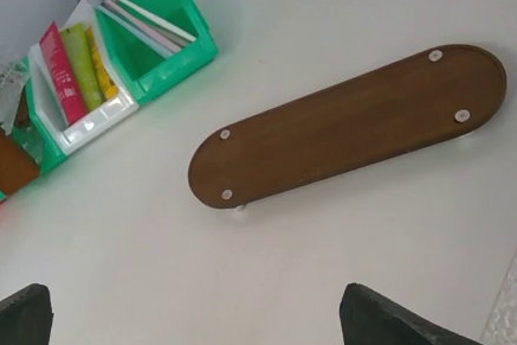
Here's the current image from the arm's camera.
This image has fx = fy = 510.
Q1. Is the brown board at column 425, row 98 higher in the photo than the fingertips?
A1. Yes.

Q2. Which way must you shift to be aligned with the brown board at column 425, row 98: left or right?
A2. Right, as far as I can tell.

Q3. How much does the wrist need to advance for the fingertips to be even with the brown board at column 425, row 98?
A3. I'd say 0.298 m.

